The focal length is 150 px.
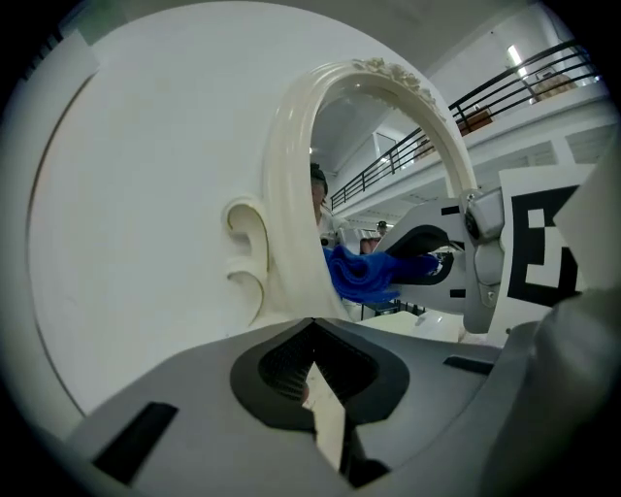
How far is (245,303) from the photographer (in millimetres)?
132

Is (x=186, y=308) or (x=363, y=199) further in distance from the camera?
(x=363, y=199)

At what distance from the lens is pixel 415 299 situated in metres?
0.113

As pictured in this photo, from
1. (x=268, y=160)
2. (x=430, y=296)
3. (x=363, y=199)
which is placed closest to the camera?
(x=430, y=296)

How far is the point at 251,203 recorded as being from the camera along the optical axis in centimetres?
12.5

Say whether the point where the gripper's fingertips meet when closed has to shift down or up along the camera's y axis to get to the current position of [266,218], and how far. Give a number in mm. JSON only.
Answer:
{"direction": "up", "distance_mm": 78}

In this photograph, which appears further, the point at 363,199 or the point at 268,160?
the point at 363,199

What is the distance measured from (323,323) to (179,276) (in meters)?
0.147

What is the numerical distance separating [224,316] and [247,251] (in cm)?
7.4

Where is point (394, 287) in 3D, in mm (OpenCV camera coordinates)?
(81, 42, 131)

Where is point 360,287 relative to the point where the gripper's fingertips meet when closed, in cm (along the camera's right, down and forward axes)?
(3.5, -1.6, 1.5)

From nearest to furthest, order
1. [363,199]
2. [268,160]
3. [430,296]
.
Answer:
[430,296], [268,160], [363,199]

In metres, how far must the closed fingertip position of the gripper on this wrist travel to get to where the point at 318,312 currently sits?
0.037

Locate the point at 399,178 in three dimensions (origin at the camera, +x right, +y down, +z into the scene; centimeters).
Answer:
(188.4, -148.3, 274.2)

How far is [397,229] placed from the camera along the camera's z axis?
137 millimetres

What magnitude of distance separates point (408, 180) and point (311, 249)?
138.17 inches

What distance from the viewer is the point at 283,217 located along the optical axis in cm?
13.3

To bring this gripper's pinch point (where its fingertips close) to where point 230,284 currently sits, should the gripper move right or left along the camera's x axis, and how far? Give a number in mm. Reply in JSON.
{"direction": "left", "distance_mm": 88}

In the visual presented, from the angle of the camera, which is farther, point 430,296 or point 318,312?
point 318,312

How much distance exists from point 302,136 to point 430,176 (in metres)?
3.043

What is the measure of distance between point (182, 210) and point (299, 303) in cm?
15.2

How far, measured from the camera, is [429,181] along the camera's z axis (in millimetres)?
2058

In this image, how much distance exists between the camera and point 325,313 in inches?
5.70

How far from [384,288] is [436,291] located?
0.148ft

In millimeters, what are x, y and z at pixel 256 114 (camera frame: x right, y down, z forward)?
(-67, -159, 133)

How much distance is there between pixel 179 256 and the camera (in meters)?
0.116

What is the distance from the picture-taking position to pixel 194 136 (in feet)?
0.377
